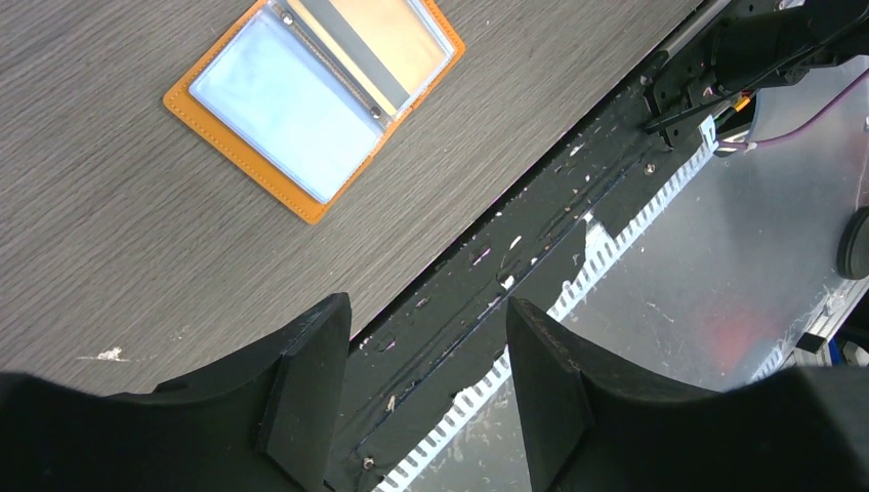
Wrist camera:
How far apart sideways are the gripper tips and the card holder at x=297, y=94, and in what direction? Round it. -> left 7 cm
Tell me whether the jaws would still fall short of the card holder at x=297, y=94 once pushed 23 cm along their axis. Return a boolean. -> false
